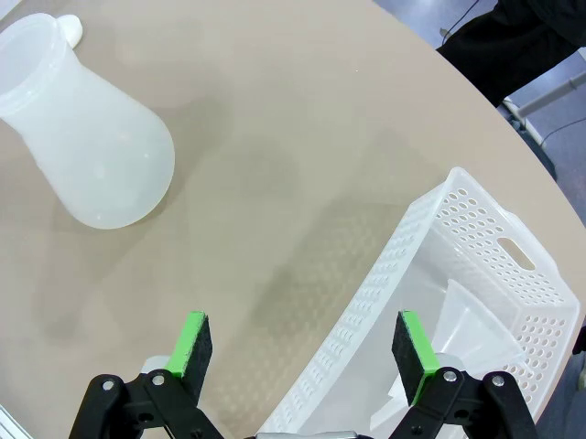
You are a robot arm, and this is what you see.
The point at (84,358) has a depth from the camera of 22.3 cm.
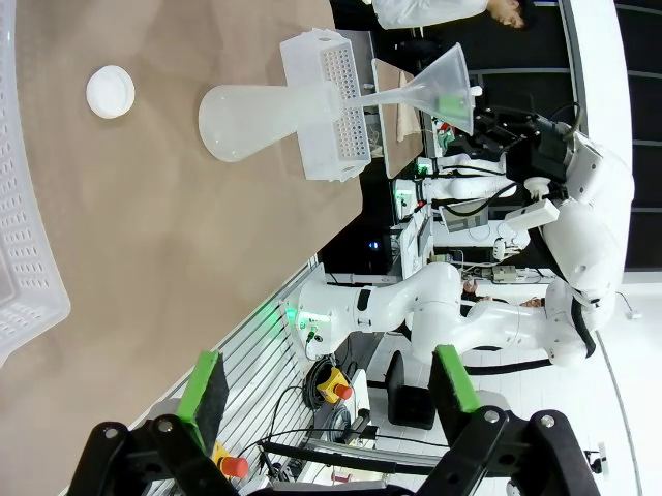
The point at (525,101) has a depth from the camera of 36.8 cm.
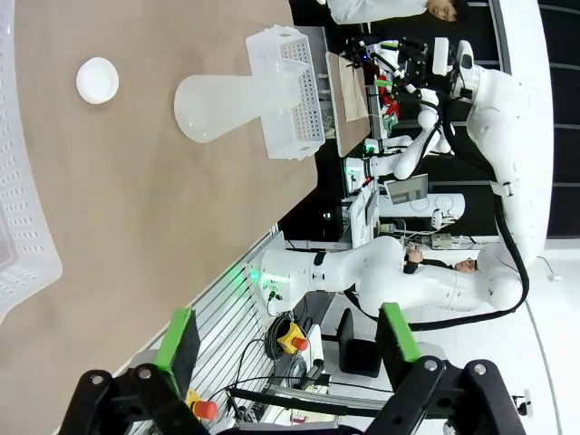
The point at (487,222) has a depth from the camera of 468.2 cm.
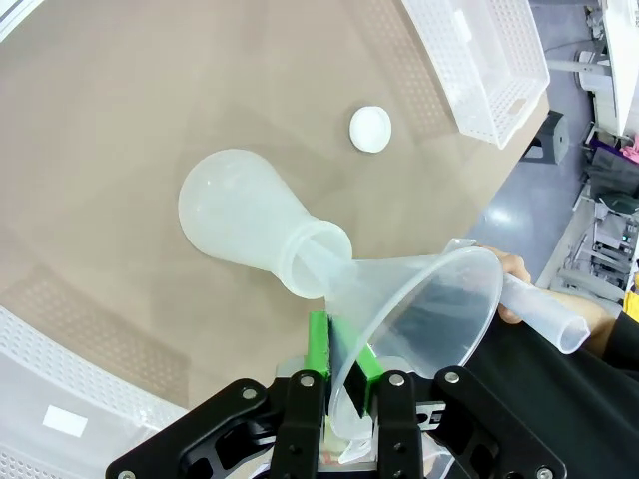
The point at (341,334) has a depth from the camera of 13.2 cm.
